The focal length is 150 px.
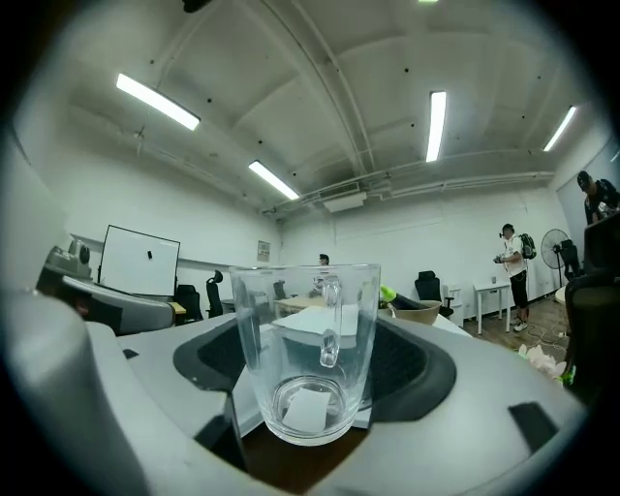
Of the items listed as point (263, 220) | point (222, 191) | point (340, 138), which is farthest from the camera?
point (263, 220)

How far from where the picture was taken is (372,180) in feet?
9.603

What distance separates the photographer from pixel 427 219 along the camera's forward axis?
2692 millimetres

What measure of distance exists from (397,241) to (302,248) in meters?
2.524

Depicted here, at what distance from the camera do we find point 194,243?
245.2 centimetres

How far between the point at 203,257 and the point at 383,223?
399.4 centimetres

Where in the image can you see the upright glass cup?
(308, 354)

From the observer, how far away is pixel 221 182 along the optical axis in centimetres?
259.8

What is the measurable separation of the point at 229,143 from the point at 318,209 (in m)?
2.842

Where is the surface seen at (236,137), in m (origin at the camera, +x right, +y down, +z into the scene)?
(-1.183, -1.761, 1.916)

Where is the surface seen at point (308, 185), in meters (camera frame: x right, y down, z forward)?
(-0.034, -1.548, 3.619)

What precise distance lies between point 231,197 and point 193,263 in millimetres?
1800

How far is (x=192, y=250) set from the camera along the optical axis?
2408 millimetres

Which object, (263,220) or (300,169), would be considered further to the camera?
(263,220)

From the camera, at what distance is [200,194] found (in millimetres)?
2582

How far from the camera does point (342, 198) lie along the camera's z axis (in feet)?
10.306

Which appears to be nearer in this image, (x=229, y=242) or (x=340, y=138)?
(x=340, y=138)

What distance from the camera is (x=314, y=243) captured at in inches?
161.53
